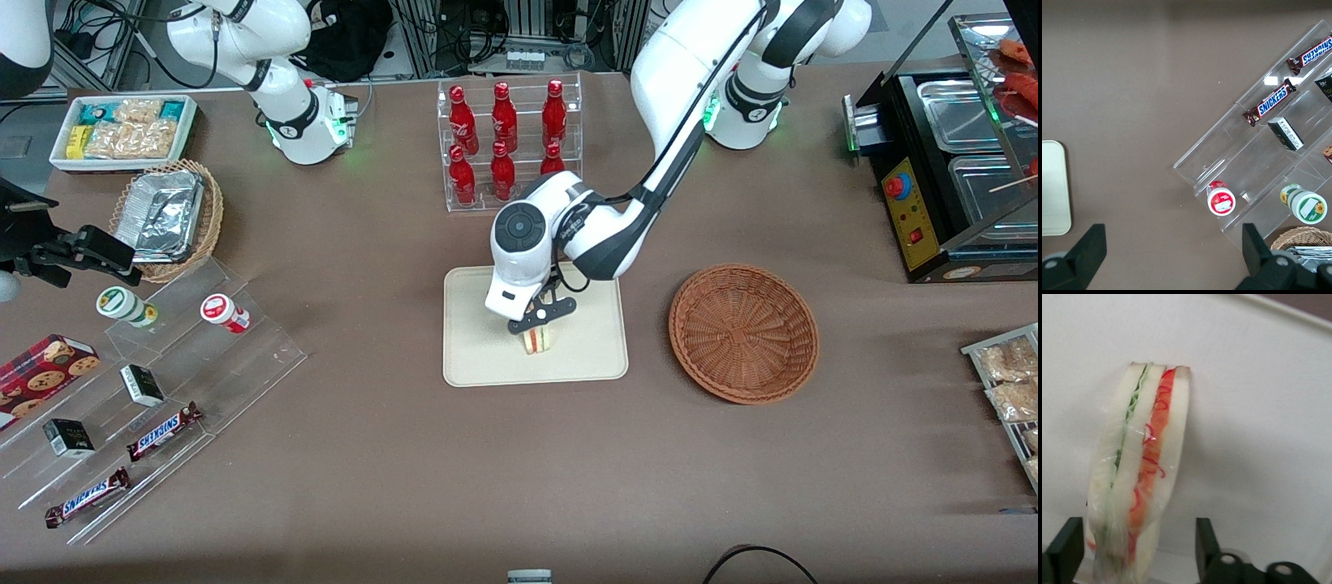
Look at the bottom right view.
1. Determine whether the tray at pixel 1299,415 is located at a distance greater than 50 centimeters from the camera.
no
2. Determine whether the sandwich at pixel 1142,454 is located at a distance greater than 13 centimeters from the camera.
yes
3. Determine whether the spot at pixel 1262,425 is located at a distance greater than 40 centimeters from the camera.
no
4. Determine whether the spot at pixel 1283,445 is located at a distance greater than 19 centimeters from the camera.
yes
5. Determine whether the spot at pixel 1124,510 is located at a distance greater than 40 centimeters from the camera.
no
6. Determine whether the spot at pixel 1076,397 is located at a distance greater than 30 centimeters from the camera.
no
